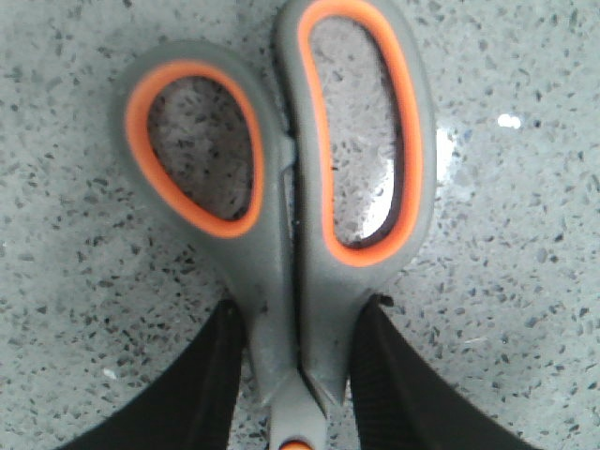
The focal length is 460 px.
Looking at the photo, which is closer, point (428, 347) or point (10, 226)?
point (428, 347)

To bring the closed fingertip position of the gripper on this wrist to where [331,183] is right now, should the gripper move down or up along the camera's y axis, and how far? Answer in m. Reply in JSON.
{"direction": "up", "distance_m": 0.039}

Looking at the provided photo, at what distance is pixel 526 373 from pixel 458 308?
0.027 metres

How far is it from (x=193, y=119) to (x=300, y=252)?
4.4 cm

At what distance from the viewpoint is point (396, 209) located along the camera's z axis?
12.3 centimetres

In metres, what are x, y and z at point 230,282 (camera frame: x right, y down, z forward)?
(-0.018, 0.019, 0.116)

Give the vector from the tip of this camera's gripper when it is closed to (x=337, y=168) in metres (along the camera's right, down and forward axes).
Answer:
(0.010, -0.043, 0.006)

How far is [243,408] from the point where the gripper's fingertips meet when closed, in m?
0.029

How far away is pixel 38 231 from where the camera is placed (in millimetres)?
124

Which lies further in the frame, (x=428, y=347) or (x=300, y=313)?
(x=300, y=313)

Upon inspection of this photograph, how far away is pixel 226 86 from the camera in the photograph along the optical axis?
0.367 ft

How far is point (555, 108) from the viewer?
0.395 ft

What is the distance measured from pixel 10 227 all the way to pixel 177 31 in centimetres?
6.8

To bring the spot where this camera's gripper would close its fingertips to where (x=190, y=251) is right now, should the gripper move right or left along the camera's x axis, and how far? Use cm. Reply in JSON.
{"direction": "left", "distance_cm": 2.9}

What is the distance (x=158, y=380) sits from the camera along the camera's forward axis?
0.257 ft

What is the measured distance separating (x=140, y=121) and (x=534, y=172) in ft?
0.334

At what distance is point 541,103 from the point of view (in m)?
0.120

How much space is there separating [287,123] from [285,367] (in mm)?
61

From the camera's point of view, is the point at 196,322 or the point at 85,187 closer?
the point at 196,322

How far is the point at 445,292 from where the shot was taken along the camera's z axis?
126mm

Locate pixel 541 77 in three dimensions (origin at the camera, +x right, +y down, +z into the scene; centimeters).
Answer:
(6.2, -3.3, 11.9)

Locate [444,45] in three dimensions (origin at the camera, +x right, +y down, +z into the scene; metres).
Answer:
(0.037, -0.041, 0.118)

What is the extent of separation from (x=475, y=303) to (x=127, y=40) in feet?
0.376

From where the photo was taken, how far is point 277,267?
0.113 m

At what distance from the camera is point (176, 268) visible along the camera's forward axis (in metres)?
0.125
